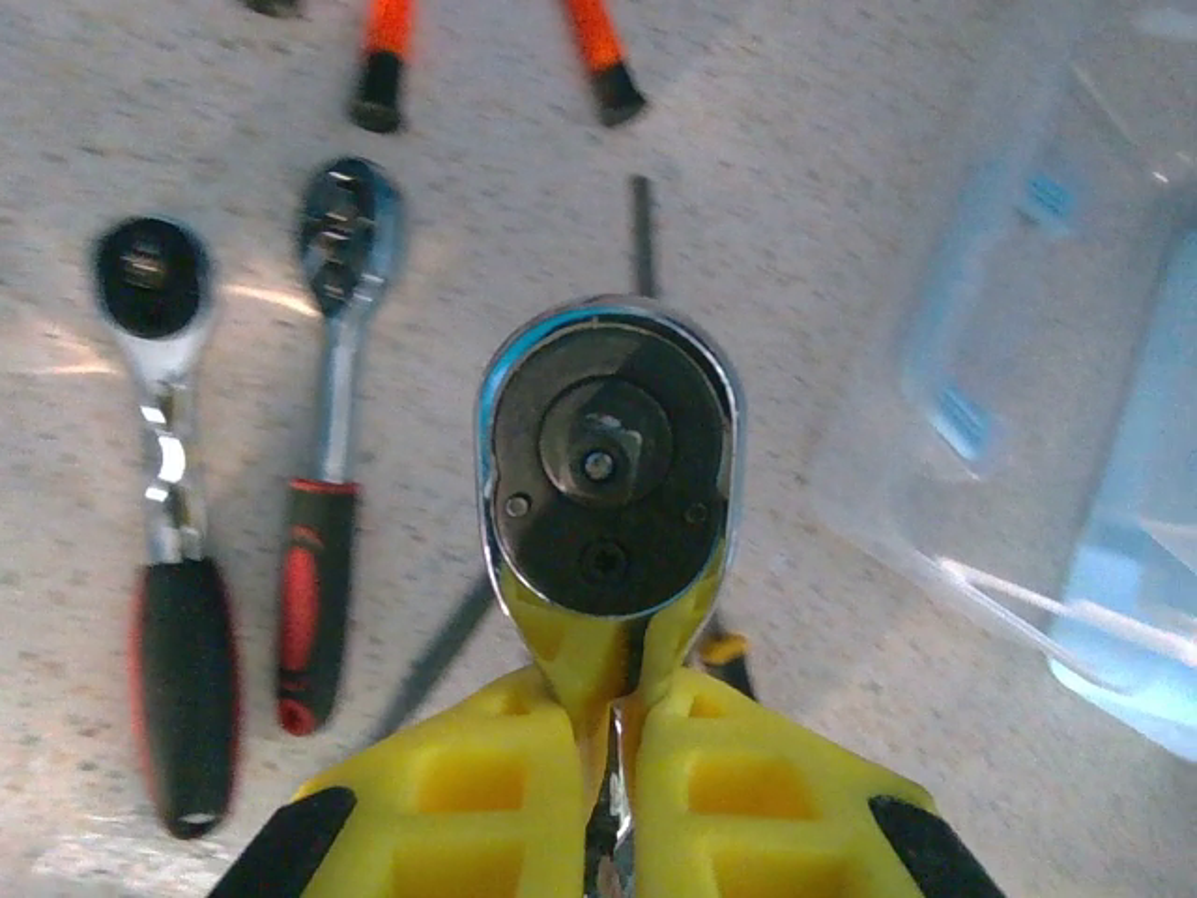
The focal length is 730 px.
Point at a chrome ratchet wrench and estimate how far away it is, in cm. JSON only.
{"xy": [350, 219], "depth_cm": 18.4}
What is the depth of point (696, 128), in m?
0.251
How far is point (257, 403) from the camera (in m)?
0.193
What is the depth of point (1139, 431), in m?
0.355
